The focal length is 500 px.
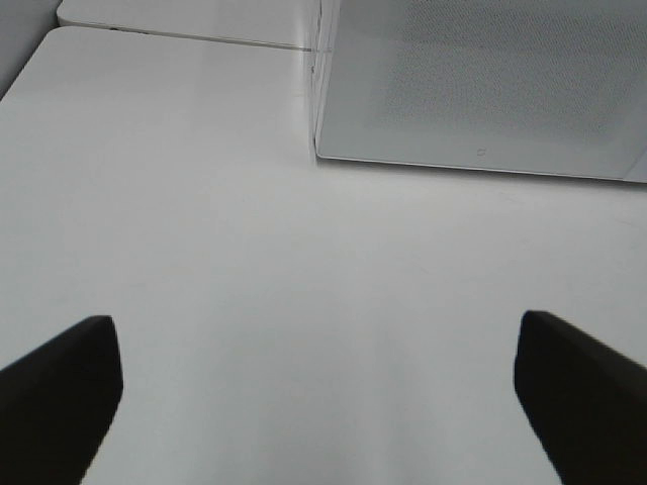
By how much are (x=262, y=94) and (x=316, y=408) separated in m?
0.389

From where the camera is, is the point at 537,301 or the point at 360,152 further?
the point at 360,152

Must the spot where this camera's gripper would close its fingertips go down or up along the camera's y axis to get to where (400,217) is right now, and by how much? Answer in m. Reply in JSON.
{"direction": "up", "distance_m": 0.034}

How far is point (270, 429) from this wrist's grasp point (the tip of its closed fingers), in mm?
259

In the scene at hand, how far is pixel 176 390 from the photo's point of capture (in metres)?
0.361

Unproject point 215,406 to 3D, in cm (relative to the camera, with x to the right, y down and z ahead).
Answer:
(-7.5, 13.2, 35.6)

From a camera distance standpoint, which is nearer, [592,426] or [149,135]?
[592,426]

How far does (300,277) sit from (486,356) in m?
0.167

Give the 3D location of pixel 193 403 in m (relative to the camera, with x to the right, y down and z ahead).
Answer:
(-0.091, 0.130, 0.356)

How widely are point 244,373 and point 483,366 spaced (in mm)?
189

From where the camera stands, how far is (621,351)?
428 millimetres

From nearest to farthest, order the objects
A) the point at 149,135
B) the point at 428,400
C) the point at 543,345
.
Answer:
the point at 543,345 → the point at 428,400 → the point at 149,135

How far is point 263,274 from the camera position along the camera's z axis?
0.436 metres

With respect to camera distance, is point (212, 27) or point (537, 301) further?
point (212, 27)

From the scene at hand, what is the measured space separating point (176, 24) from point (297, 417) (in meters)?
0.563

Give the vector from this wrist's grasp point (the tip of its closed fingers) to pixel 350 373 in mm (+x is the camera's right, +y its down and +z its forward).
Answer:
(22, 86, 264)

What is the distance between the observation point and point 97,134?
1.739ft

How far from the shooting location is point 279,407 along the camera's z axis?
1.184 feet

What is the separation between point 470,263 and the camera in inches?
18.53

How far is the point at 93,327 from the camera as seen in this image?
4.23 inches

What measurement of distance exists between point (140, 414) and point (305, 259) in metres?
0.183

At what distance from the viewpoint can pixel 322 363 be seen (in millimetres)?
387

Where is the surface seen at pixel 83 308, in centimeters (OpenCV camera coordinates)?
(-18.7, 6.9, 39.5)

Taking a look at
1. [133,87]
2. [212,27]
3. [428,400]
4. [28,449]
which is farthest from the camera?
[212,27]

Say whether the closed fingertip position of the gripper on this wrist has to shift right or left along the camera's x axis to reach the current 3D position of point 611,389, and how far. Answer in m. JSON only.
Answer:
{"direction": "right", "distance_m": 0.050}

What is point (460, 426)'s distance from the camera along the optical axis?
1.205 feet

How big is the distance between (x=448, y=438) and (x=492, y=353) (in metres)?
0.085
